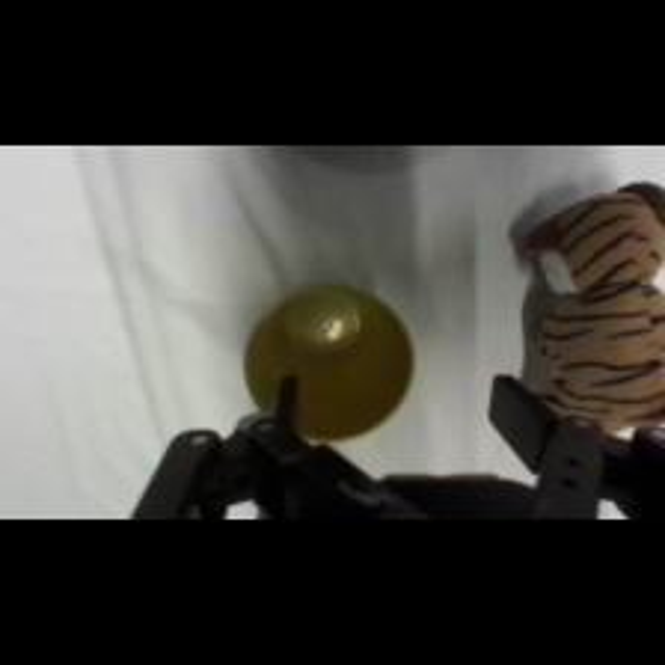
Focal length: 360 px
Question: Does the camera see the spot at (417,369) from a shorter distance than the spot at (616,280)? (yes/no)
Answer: No.

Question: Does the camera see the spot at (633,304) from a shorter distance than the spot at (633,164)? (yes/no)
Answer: Yes.

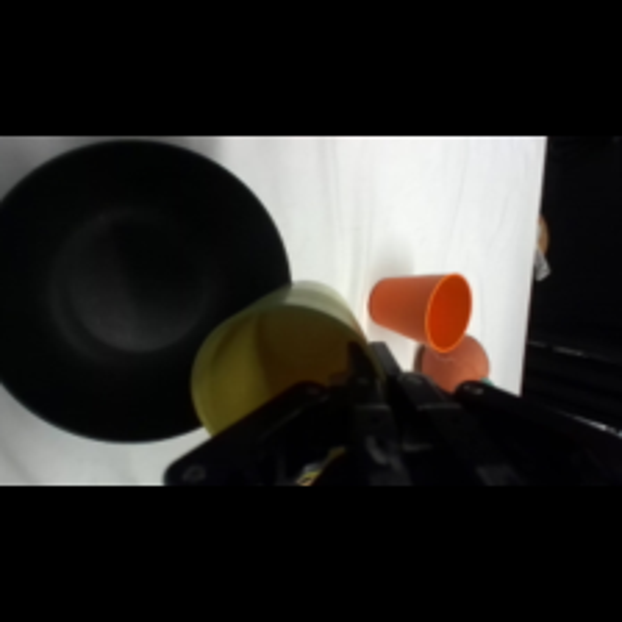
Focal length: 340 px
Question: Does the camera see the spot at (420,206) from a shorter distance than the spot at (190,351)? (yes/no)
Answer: No.

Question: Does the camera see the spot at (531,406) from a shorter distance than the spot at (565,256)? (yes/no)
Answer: Yes.

